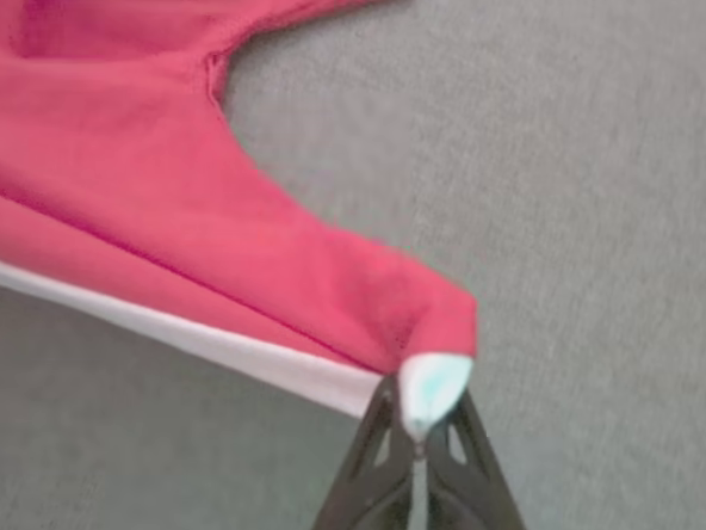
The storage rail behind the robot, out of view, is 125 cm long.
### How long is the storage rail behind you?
The storage rail is 125 cm long.

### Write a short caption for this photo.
Gripper pinching the end of some cloth

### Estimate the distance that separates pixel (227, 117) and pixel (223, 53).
approx. 1.1 in

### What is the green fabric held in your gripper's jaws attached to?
The fabric is red and white, not green.

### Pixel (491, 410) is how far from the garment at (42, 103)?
approx. 7.8 in

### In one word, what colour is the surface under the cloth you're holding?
Grey

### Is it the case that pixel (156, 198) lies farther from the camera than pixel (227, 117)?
no

